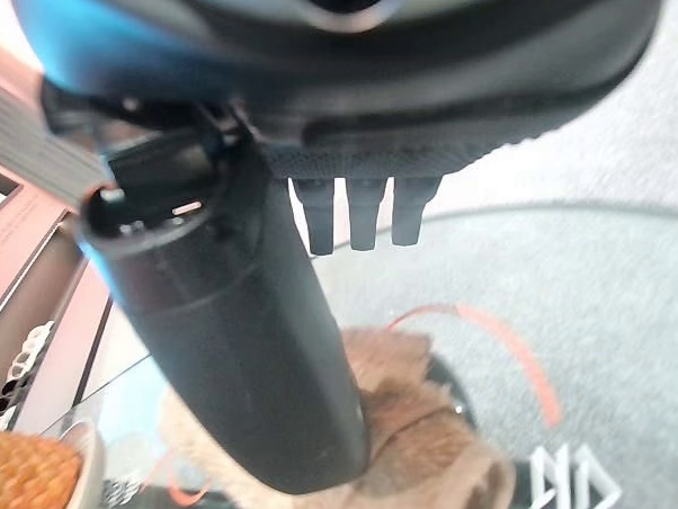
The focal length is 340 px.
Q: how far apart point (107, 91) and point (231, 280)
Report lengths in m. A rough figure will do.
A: about 0.03 m
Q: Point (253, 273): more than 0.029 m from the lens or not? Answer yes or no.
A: yes
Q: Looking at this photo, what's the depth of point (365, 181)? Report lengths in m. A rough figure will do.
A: about 0.09 m
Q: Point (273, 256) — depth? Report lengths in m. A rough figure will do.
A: about 0.06 m
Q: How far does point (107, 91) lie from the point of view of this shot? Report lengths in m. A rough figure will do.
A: about 0.05 m
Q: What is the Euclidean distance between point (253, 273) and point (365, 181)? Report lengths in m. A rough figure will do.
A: about 0.04 m
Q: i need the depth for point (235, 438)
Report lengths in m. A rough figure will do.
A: about 0.08 m
